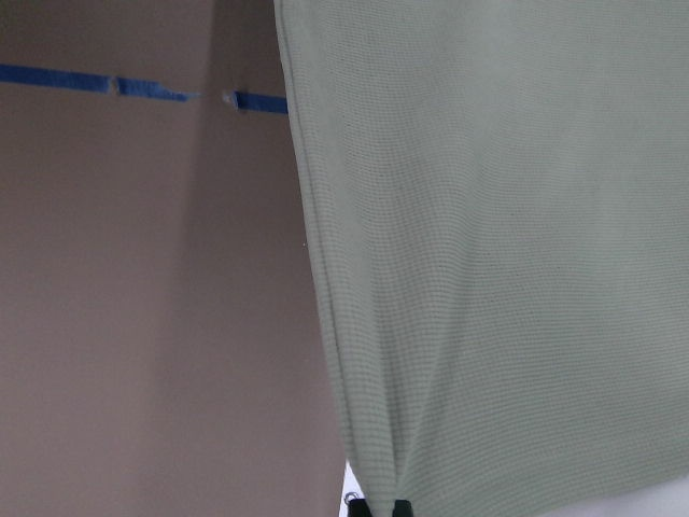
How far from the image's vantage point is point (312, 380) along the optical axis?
1.090 feet

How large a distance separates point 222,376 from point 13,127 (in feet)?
0.648

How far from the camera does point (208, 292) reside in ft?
1.063

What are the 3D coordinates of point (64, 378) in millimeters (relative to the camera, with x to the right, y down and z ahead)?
(-174, 73, 310)

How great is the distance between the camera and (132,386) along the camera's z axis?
1.039 feet

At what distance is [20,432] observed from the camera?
304 millimetres

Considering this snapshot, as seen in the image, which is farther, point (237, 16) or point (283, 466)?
point (283, 466)

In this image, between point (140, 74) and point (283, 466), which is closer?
point (140, 74)

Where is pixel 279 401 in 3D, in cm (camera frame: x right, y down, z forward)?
(-4.3, 9.2, 33.0)

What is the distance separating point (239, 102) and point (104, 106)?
0.266 feet

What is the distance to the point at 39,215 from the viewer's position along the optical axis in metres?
0.307

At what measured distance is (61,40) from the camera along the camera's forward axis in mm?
298

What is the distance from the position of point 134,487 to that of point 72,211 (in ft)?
0.581

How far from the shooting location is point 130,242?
1.036 feet

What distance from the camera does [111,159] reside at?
310mm

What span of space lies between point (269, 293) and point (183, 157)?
10.2 cm

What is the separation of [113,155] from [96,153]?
0.010 m

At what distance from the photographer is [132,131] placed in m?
0.310

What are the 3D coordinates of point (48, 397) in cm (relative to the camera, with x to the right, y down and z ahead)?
(-18.2, 8.4, 30.8)

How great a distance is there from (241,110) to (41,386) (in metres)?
0.211
